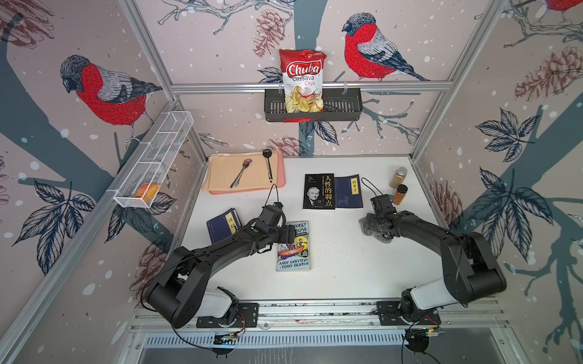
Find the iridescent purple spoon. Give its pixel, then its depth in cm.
(235, 182), 111.8 cm
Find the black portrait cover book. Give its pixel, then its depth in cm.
(319, 188), 106.8 cm
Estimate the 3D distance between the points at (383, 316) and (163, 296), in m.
0.671
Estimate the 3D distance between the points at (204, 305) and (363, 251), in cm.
60.8
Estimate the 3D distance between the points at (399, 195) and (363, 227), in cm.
21.6
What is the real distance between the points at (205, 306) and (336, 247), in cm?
52.8
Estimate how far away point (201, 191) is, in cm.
109.0
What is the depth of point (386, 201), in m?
0.756
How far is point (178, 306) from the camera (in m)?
0.418
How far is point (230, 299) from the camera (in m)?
0.641
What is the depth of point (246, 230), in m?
0.652
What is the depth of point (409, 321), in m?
0.713
